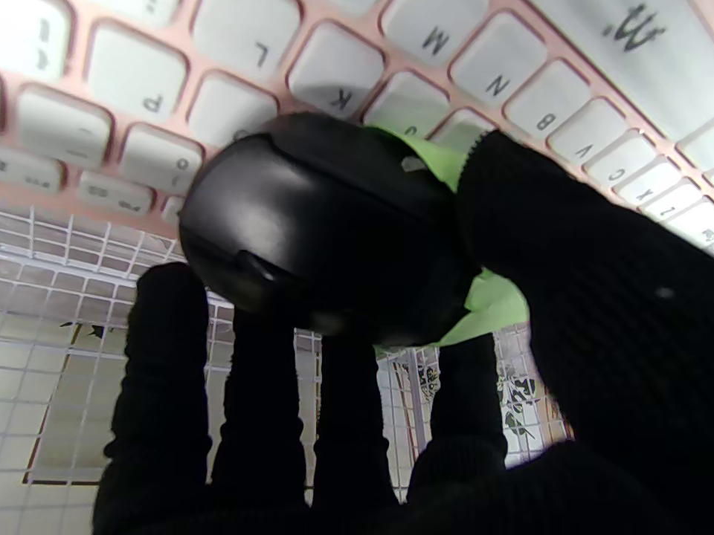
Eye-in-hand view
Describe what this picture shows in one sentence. A black-gloved hand is at a black computer mouse with a light green piece of material beside it, near a pink keyboard with white keys and a white wire grid.
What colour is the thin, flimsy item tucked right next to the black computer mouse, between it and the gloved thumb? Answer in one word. Green
Need the closer of the surface at [336, 202] and the surface at [506, 426] to the camera. Use a full sentence. Checking the surface at [336, 202] against the surface at [506, 426], the one with less depth is the surface at [336, 202].
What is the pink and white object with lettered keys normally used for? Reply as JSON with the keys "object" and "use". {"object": "keyboard", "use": "typing text into a computer"}
For my depth test, please say which of the mouse at pixel [322, 224] and the surface at [553, 273] is the farther object. Use a full sentence. Between the mouse at pixel [322, 224] and the surface at [553, 273], the greater distance from the camera belongs to the mouse at pixel [322, 224].
